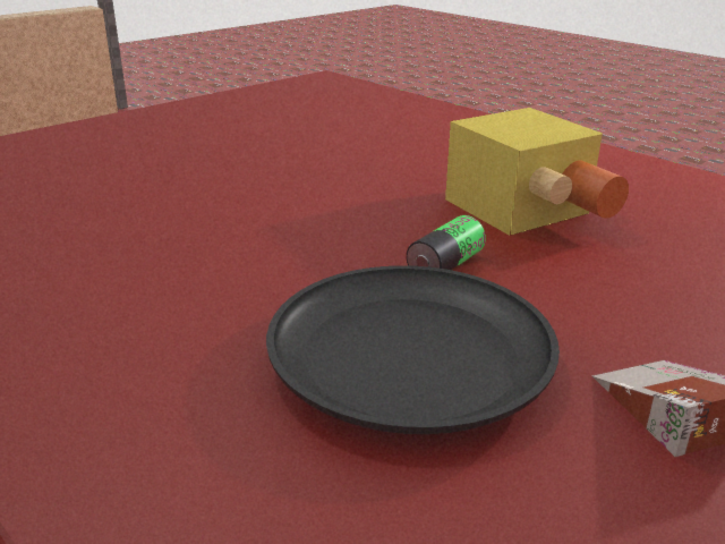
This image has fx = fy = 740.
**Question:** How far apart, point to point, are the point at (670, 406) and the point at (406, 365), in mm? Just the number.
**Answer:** 120

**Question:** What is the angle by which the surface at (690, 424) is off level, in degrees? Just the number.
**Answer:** 89

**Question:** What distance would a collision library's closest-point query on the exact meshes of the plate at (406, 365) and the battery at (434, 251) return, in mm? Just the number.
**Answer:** 6

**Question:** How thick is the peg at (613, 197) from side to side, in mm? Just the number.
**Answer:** 29

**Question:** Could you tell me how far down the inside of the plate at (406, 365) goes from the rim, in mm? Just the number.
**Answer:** 12

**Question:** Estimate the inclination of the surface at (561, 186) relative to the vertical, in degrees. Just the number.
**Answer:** 1

